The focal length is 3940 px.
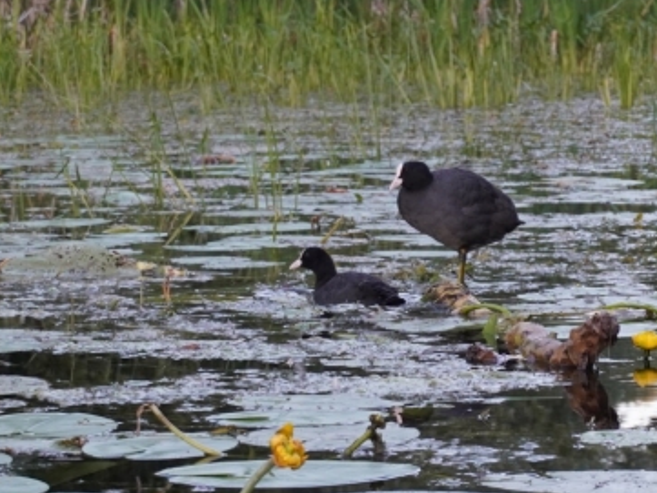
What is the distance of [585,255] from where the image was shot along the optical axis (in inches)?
424

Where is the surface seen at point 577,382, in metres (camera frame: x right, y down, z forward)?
(0.46, 0.25, 7.23)

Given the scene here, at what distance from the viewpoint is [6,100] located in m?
20.4

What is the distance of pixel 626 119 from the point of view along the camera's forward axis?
18.6 meters

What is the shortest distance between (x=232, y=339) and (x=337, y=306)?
92 centimetres

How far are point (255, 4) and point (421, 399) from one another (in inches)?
602

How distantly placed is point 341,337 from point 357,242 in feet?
10.9

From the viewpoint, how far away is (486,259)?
11227 millimetres

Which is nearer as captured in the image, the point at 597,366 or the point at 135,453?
the point at 135,453

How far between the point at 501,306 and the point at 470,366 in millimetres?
873

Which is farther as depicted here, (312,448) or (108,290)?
(108,290)

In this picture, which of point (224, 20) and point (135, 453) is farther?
point (224, 20)

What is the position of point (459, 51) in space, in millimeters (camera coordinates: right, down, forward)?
(702, -1043, 21120)

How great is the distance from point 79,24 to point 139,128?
3439mm

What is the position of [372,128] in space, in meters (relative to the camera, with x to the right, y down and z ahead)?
(0.20, -0.53, 17.67)

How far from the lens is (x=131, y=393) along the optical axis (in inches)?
278

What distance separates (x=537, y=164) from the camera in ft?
49.3

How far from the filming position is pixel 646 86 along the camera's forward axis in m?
21.3

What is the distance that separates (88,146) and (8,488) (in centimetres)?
1117

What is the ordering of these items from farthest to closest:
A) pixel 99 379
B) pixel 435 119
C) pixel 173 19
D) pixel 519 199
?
pixel 173 19, pixel 435 119, pixel 519 199, pixel 99 379

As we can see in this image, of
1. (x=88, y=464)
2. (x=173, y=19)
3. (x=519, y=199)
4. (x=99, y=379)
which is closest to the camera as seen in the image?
(x=88, y=464)

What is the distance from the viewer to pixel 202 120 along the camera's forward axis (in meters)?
18.6

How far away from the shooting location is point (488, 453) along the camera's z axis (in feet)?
19.5
